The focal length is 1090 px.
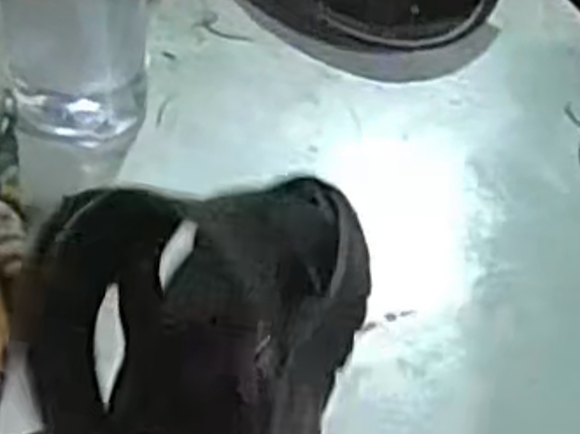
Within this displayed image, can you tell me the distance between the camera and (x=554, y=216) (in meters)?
0.638

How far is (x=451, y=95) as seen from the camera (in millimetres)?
703

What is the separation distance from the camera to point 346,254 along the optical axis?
17.93 inches

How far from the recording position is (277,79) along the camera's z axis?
0.693m

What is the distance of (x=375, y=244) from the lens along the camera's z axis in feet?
1.989

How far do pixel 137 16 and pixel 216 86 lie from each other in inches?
3.36

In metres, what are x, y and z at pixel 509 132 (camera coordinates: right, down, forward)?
(0.138, -0.054, 0.683)

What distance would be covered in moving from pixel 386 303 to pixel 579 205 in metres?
0.145

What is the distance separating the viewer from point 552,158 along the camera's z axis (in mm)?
669

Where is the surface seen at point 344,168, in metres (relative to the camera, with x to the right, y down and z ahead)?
(0.033, -0.029, 0.647)

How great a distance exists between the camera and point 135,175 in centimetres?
63.7

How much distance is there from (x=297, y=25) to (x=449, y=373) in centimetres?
30.5

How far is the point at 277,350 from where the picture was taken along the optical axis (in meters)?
0.380

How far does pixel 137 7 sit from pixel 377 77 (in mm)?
180

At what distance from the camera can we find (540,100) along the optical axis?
705 mm

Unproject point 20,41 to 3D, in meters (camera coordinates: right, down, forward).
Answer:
(-0.146, -0.096, 0.599)
